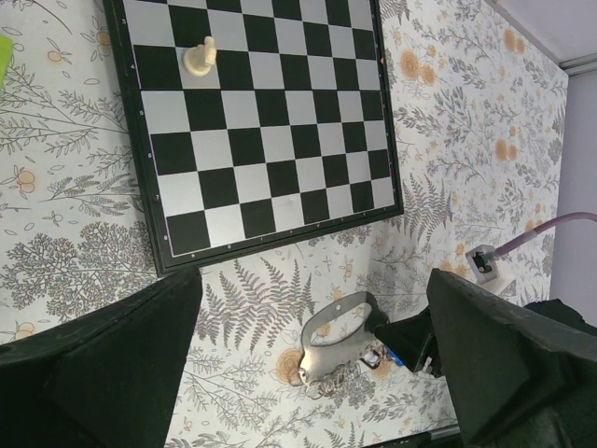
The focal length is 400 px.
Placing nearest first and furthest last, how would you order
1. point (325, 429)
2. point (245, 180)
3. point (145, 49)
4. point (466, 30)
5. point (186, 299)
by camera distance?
point (186, 299)
point (145, 49)
point (245, 180)
point (325, 429)
point (466, 30)

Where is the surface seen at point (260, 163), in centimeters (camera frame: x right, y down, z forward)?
(-3.7, -6.0, 40.2)

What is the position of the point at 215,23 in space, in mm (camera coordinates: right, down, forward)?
(-76, -184, 373)

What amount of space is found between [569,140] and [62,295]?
0.967m

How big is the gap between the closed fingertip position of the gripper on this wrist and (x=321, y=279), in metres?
0.327

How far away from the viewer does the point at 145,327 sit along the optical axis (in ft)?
0.340

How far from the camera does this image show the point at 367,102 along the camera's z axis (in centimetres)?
48.1

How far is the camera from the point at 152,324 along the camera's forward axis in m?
0.108

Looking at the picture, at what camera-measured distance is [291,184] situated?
1.386 feet

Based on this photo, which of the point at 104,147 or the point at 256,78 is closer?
the point at 104,147

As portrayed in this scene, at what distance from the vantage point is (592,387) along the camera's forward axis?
59 millimetres

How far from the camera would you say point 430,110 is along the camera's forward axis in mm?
579

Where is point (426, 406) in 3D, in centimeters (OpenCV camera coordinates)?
(19.3, 27.4, 58.6)

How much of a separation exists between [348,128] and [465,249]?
0.309m

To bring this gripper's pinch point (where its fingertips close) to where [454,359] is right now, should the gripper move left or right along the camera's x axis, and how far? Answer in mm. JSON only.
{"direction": "right", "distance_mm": 42}

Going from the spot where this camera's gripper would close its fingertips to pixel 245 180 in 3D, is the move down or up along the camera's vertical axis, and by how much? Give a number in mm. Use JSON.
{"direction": "up", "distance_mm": 62}

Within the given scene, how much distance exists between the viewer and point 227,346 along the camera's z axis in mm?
407

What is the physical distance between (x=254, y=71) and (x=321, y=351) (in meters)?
0.317

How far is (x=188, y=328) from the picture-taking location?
5.42 inches

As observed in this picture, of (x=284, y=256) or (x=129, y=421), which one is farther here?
(x=284, y=256)

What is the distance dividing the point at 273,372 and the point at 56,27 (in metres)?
0.373

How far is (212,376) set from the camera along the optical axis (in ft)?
1.305

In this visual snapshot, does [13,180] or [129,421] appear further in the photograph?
[13,180]

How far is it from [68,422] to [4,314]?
0.295 meters

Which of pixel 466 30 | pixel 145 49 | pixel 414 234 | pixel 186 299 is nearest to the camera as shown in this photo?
pixel 186 299

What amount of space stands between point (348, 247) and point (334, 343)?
11.7 centimetres

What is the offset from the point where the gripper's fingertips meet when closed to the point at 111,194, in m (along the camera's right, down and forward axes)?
(-0.164, -0.045, 0.198)
